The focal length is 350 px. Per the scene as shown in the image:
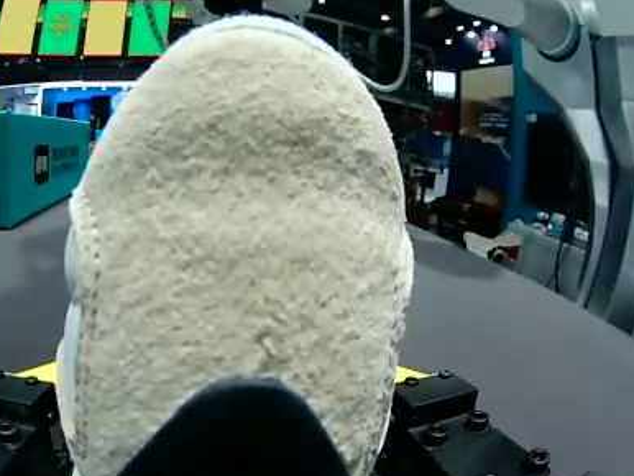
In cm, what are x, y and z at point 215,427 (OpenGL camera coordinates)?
(-1.5, -3.2, -5.0)

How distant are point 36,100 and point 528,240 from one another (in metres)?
5.617

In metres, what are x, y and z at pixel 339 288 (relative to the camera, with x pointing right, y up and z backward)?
(0.004, -0.009, -0.064)

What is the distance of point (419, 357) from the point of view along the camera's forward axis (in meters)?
0.195

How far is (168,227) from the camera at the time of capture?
56mm

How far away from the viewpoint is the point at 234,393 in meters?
0.052

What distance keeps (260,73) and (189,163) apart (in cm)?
2.3

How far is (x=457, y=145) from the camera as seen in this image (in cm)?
408.8

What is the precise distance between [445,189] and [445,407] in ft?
15.478

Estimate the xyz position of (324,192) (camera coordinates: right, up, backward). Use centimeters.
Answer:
(0.1, 0.9, -6.6)

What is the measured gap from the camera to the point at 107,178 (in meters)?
0.055

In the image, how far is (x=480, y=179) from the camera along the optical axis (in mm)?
3689

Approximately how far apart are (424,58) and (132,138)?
3.164 meters

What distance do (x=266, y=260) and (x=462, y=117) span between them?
4555mm

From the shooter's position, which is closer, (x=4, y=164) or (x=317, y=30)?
(x=4, y=164)

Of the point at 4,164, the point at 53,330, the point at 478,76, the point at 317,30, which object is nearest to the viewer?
the point at 53,330

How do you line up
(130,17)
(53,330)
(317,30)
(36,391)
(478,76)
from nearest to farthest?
(36,391), (53,330), (317,30), (478,76), (130,17)

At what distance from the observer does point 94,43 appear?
3700 mm

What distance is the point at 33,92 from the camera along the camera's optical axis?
3.427m

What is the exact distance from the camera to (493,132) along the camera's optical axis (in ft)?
11.300

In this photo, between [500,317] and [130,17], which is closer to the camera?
[500,317]

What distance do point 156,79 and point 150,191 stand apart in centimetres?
2.4

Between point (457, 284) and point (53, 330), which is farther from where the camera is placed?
point (457, 284)
